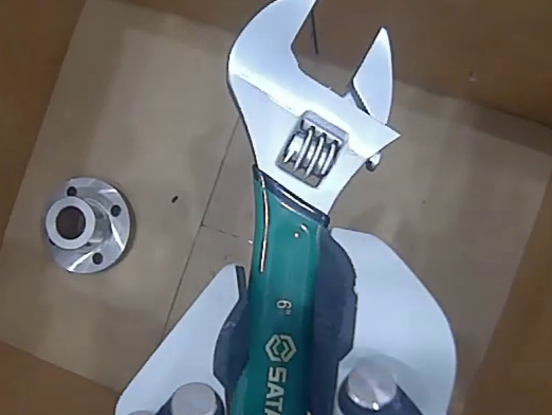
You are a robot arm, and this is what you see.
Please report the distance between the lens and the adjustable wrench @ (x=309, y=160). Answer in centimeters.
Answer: about 12.0 centimeters
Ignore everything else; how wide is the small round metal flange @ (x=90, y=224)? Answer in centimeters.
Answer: about 4.9 centimeters
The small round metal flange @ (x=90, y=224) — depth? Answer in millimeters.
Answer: about 282 millimeters
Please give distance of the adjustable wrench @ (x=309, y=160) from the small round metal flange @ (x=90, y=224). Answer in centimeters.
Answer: about 19.9 centimeters
